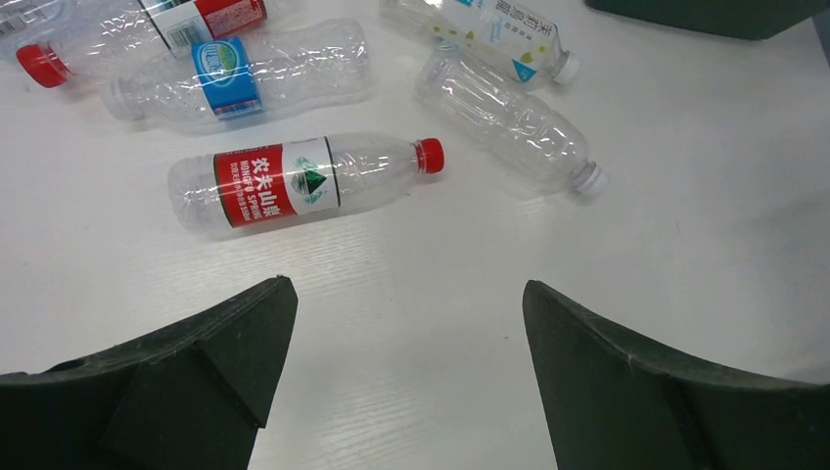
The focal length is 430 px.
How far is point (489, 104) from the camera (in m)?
0.39
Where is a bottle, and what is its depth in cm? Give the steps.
Location: (249, 186)
Endpoints: (171, 200), (444, 158)
Span in the image = √((444 − 171)² + (200 − 158)²) = 276 px
Real span ≈ 22.6 cm
Distance = focal length × real span / span in the image = 430 × 22.6 / 276 = 35.2 cm
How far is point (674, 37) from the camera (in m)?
0.51
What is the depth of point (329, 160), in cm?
34.5
